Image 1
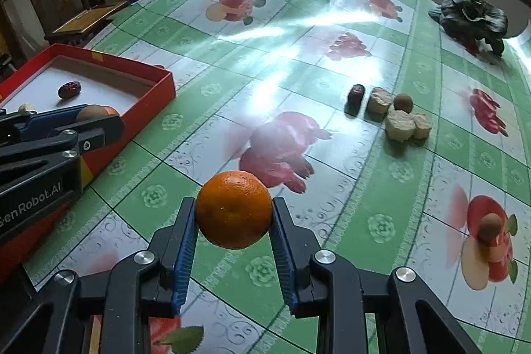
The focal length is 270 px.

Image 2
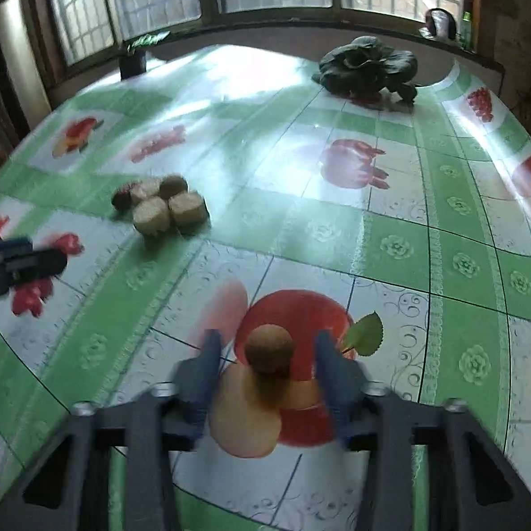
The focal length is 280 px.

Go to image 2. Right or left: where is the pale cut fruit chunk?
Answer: Left.
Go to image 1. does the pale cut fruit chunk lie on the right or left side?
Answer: Right.
